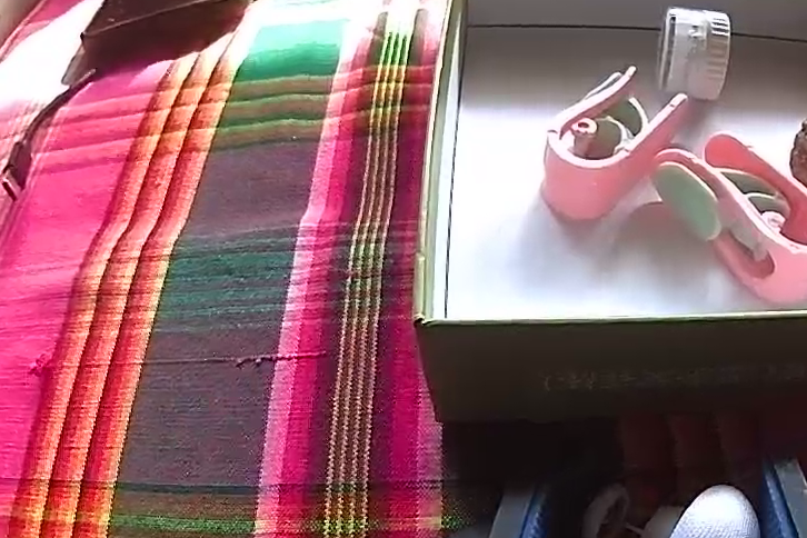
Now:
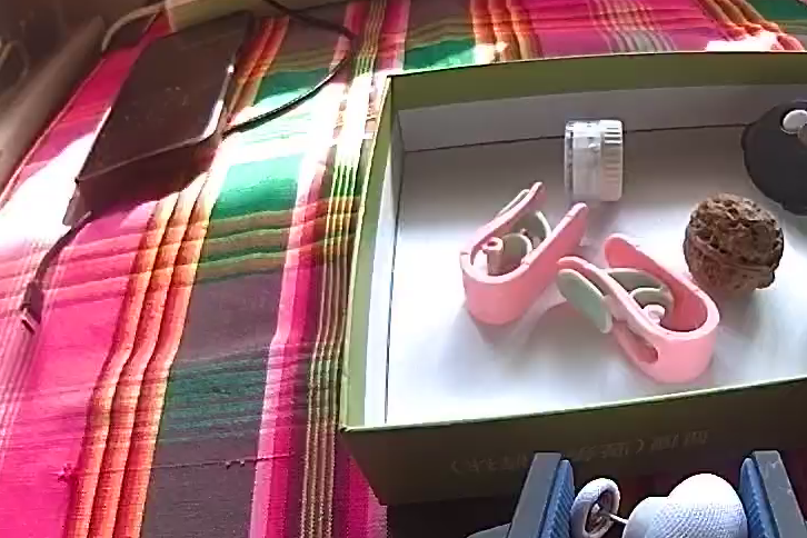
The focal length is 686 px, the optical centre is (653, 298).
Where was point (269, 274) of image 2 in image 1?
[302, 143]
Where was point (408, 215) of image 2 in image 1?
[473, 90]
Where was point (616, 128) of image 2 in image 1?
[722, 20]
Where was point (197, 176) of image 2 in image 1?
[221, 35]
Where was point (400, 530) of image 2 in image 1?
[459, 455]
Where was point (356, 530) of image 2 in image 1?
[402, 451]
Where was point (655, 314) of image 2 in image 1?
[774, 221]
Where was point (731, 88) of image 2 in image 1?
out of view
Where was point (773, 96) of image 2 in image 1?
out of view
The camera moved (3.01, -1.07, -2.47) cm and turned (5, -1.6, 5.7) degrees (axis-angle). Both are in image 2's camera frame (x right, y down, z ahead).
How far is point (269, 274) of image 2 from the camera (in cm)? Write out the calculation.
In image 1: (302, 143)
Lens distortion: too large to triangulate
Depth: about 20.3 cm
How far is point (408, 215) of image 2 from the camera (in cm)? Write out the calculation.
In image 1: (473, 90)
Lens distortion: too large to triangulate
Depth: about 22.1 cm
